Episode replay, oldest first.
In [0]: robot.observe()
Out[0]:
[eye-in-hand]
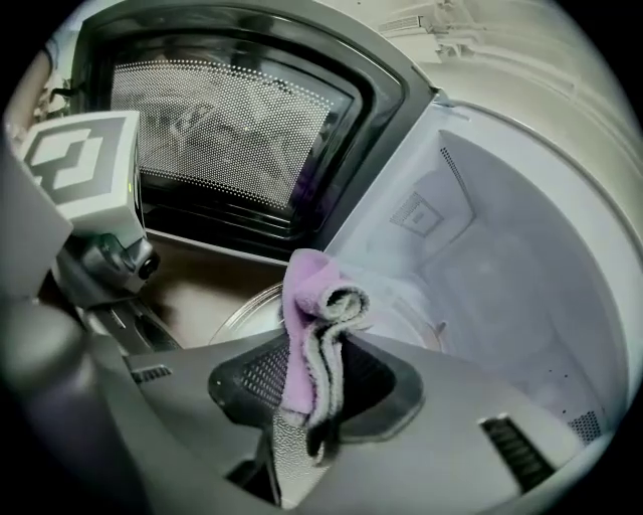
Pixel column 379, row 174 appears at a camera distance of five inches.
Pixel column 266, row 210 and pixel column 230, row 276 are four inches apart.
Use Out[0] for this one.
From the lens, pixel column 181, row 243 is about six inches away.
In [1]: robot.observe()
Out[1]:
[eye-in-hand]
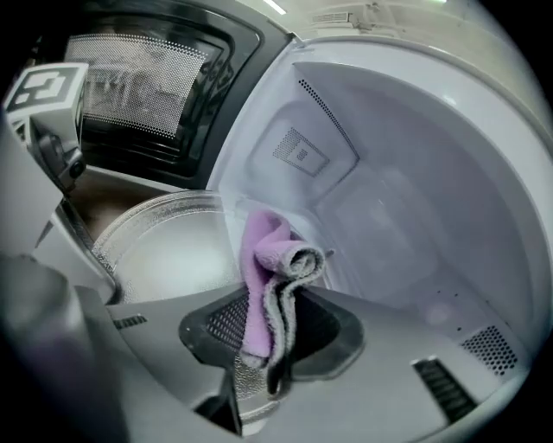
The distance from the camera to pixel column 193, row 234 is five inches.
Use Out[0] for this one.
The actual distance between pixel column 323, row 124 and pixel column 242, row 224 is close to five inches.
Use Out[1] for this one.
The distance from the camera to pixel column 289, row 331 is three inches.
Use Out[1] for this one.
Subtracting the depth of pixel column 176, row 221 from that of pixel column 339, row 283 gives four inches.
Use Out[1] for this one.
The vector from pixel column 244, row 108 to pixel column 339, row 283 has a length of twelve inches.
